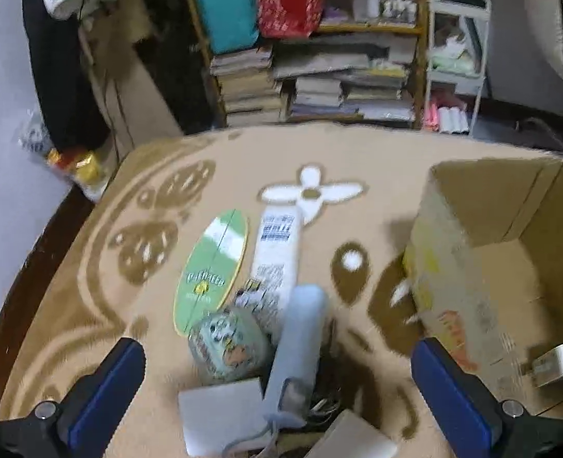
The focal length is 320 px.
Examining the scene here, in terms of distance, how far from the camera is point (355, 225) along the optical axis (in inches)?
12.25

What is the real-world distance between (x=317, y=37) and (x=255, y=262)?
873 millimetres

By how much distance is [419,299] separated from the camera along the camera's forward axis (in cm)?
23.3

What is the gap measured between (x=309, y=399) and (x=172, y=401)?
4.56 inches

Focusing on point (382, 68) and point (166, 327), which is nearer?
point (166, 327)

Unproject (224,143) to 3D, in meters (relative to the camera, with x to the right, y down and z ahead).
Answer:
(-0.083, -0.126, 0.456)

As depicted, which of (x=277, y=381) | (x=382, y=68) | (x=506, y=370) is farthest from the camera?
(x=382, y=68)

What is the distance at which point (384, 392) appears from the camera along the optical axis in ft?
0.69

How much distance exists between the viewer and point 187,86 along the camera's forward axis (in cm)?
103.6

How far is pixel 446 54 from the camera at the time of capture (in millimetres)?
809

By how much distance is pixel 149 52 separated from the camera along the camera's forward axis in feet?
2.89

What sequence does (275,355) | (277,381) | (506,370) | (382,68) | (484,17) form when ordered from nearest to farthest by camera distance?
(506,370), (277,381), (275,355), (484,17), (382,68)

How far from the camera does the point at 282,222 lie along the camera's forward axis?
301 mm

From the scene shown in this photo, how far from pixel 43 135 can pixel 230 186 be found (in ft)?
2.75

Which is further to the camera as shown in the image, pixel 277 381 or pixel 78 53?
pixel 78 53

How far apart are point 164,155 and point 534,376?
0.56 m

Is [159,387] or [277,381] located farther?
[159,387]

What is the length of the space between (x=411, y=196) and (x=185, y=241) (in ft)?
0.82

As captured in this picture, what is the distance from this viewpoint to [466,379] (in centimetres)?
7.3

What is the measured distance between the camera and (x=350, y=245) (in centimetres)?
29.6

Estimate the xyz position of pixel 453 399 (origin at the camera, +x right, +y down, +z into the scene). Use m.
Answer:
(0.049, 0.047, 0.070)

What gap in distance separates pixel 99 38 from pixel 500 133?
1.50 metres

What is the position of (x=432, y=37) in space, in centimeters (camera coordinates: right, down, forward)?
(45.0, -58.3, 75.6)
